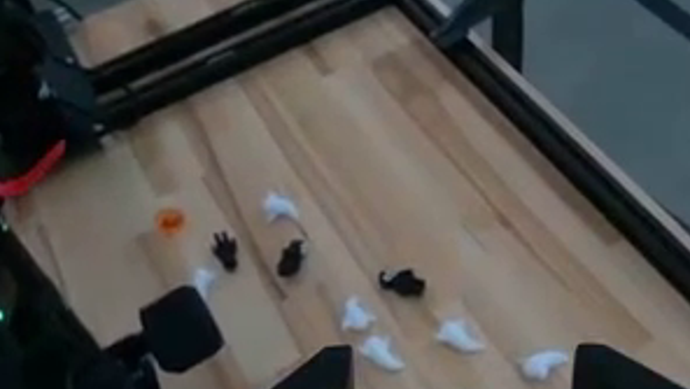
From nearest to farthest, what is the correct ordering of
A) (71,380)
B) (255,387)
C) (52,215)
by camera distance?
(71,380)
(255,387)
(52,215)

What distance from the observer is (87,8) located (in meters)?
2.346

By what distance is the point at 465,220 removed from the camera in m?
0.599

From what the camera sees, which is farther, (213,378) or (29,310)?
(213,378)

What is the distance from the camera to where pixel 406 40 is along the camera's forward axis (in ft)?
2.448

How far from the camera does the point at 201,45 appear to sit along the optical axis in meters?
0.773

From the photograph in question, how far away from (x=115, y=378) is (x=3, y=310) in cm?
7.6

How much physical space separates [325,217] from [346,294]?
0.078 metres

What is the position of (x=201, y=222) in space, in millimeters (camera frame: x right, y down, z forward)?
(-118, 24, 638)

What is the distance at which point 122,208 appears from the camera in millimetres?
661

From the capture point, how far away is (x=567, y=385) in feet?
1.630

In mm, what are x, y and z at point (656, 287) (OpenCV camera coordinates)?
(225, 67, 534)

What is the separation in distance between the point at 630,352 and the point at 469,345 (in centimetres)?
11.0

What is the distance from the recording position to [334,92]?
715 millimetres

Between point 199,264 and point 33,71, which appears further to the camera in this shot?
point 33,71

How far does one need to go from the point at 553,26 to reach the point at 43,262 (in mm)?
1692

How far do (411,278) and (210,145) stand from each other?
24.1cm

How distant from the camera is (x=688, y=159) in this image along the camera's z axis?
1675 millimetres

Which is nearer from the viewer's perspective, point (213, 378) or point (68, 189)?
point (213, 378)

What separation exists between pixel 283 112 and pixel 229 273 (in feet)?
0.585

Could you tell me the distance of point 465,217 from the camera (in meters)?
0.600

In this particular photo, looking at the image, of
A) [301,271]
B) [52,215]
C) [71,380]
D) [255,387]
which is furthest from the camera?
[52,215]

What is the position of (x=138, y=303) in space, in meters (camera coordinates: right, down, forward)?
(-0.159, 0.086, 0.594)
